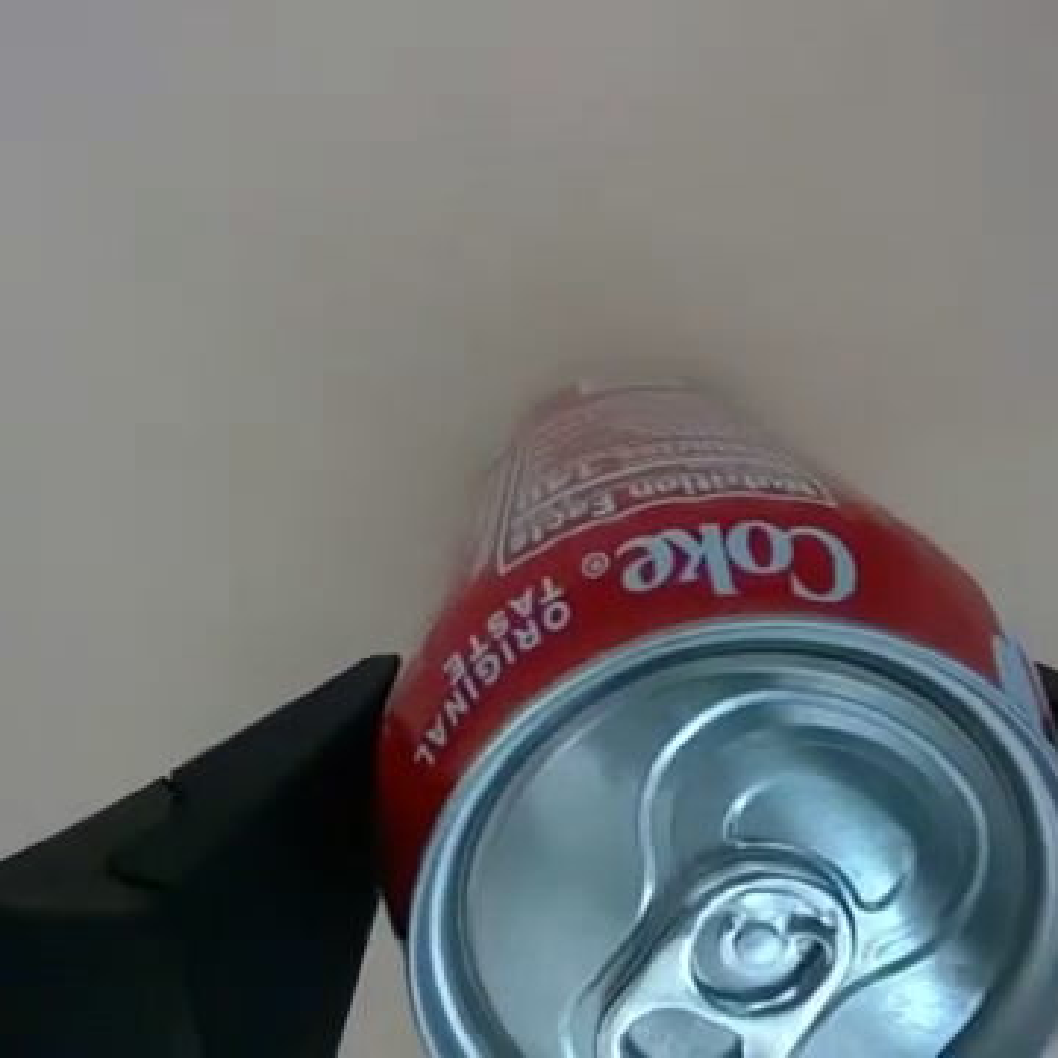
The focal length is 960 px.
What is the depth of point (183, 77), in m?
0.15
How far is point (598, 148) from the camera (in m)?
0.17
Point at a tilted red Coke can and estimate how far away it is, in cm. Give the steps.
Location: (739, 853)
Edge pixels: (383, 721), (1050, 721)
Size in pixels = 1050 - 383 = 667 px
Actual size ≈ 5.6 cm
Depth = focal length · actual size / size in pixels = 960 · 5.6 / 667 = 8.1 cm
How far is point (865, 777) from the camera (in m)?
0.07
